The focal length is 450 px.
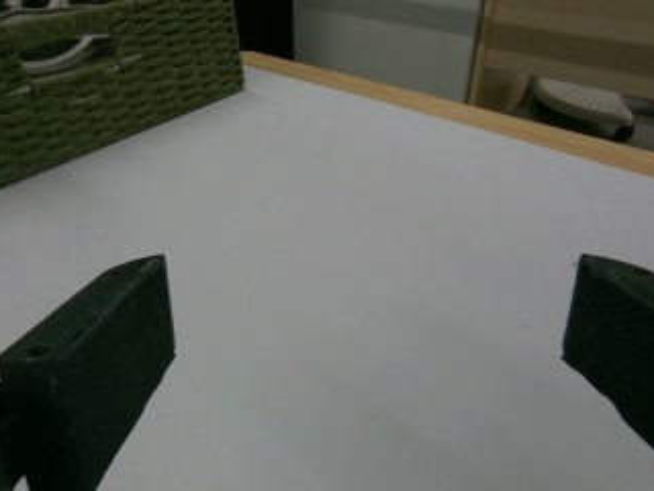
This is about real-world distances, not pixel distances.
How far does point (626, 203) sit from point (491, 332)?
0.183 m

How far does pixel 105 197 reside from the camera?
37.1 centimetres

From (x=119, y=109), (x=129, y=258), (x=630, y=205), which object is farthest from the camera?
(x=119, y=109)

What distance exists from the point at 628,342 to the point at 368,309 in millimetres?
194

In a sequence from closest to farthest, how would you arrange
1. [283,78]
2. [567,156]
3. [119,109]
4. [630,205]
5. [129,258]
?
[129,258]
[630,205]
[567,156]
[119,109]
[283,78]

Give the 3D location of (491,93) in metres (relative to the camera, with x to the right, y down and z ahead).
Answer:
(0.586, -0.542, 1.574)

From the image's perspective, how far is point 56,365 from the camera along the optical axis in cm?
6.0

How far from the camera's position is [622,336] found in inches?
3.07

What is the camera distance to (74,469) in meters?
0.065

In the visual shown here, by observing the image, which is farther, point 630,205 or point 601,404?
point 630,205

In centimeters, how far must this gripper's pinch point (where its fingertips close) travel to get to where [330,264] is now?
18.7

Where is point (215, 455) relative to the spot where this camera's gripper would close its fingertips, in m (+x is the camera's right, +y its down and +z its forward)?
(-0.060, 0.089, 0.090)

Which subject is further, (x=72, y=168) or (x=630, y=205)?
(x=72, y=168)

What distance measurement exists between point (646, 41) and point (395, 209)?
1.199 meters

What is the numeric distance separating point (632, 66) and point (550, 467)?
134.1 cm

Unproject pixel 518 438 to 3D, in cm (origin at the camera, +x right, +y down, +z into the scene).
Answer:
(8.8, 8.9, 20.3)

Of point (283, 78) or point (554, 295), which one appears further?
point (283, 78)

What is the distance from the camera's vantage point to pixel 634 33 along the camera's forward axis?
113.3 centimetres

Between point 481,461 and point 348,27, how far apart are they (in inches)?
66.01

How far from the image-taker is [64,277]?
298 mm

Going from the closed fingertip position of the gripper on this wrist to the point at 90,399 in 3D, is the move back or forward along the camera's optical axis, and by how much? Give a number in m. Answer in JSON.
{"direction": "back", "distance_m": 0.044}

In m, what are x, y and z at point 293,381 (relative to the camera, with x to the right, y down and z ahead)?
(-0.017, 0.071, 0.231)

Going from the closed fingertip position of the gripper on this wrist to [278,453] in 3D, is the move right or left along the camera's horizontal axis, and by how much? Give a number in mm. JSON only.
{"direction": "left", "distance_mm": 31}

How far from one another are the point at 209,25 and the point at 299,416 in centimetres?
42.7

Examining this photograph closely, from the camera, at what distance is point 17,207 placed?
364mm

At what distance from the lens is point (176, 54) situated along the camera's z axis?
1.507ft

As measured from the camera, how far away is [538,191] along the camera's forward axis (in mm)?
357
